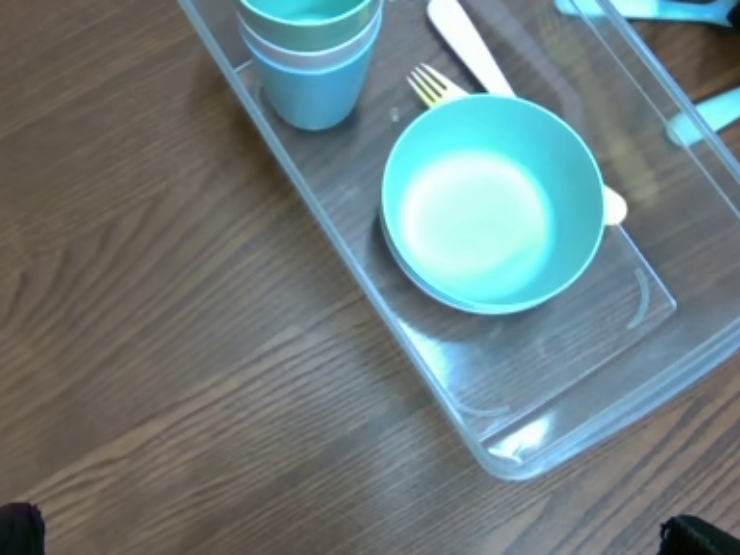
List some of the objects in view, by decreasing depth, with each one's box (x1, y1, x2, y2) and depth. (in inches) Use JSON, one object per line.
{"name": "cream fork", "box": [407, 64, 628, 225], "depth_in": 16.2}
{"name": "turquoise bowl", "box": [382, 94, 605, 314], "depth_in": 14.8}
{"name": "plastic cup", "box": [241, 15, 382, 131], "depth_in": 13.5}

